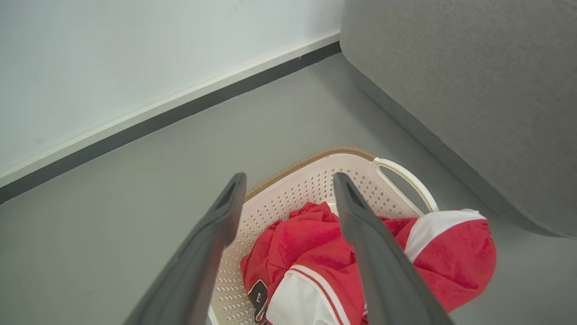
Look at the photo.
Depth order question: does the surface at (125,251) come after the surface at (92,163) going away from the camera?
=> No.
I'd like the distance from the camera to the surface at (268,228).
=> 15.3in.
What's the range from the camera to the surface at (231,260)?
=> 13.2in.
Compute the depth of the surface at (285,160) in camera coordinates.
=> 19.6in.
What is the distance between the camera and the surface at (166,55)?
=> 17.3in.
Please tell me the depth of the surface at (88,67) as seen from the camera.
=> 15.1in.
